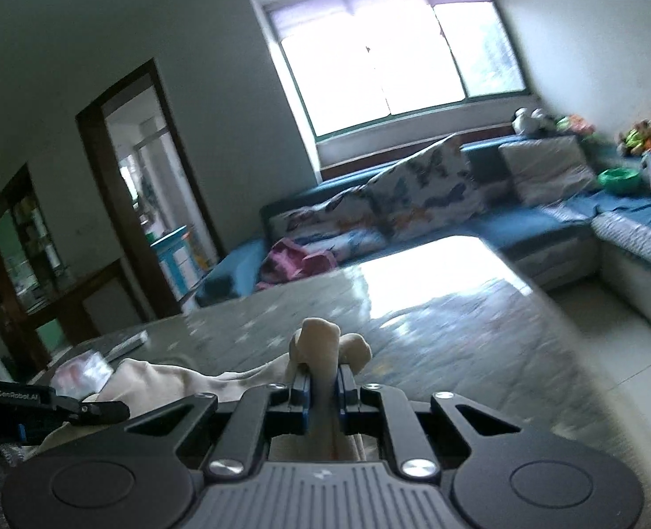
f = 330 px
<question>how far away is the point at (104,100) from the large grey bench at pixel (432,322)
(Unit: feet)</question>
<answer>8.9 feet</answer>
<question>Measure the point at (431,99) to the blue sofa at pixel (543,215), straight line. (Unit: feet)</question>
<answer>5.1 feet</answer>
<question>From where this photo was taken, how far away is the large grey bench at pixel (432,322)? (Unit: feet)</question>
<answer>1.2 feet</answer>
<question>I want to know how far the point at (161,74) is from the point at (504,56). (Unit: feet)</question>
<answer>9.1 feet</answer>
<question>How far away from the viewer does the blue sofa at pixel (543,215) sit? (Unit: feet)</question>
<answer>4.5 feet</answer>
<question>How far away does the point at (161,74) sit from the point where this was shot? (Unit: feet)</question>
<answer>5.9 feet</answer>
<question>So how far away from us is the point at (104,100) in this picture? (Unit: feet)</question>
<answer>6.1 feet</answer>
